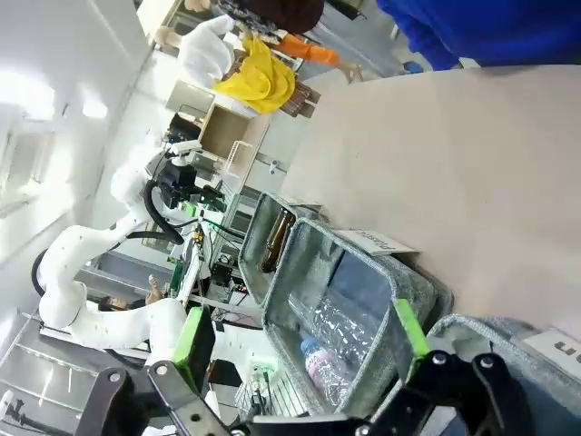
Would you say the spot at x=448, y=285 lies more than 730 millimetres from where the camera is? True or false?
false
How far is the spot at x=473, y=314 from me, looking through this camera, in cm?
Approximately 32.3 centimetres.
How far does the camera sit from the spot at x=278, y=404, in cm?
About 85.8 centimetres from the camera.
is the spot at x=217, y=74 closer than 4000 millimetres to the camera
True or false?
true
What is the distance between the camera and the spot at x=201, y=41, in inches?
It's roughly 80.8 inches from the lens.
